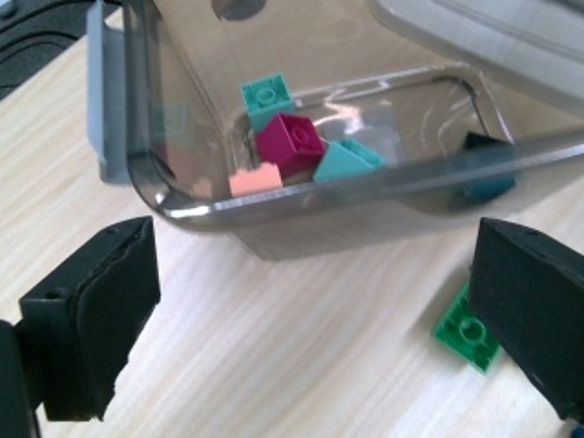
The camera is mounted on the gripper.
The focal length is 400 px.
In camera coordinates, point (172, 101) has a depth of 0.190 m.
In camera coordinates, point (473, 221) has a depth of 0.259 m.
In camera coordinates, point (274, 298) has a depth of 0.252 m.
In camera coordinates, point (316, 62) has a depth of 0.316 m.
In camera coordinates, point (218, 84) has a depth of 0.313 m.
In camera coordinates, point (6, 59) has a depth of 1.219 m.
